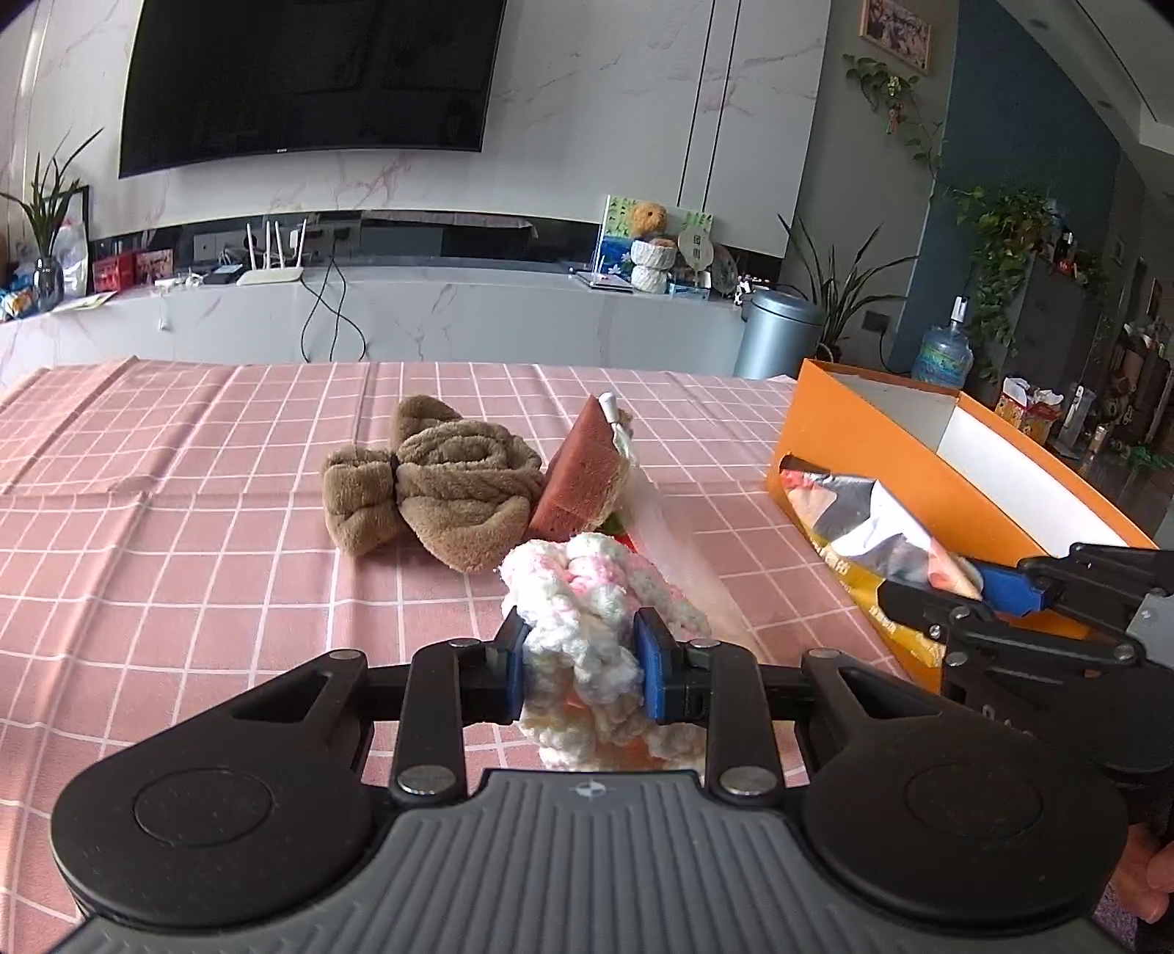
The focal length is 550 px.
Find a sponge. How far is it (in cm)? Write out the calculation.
Position in the image: (588, 472)
Edge pixels: (550, 461), (621, 489)
Apparent size = √((621 − 550)² + (489 − 461)²) = 76 px
Physical size ≈ 3.9 cm
Distance = focal length × physical size / apparent size = 550 × 3.9 / 76 = 28.2 cm
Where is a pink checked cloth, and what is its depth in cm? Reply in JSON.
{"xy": [173, 568], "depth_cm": 25.5}
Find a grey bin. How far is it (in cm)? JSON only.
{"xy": [784, 326], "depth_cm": 151.9}
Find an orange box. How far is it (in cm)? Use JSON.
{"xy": [894, 428], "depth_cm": 29.7}
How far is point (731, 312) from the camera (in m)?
1.678
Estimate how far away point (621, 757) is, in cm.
12.1
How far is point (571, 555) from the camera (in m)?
0.144
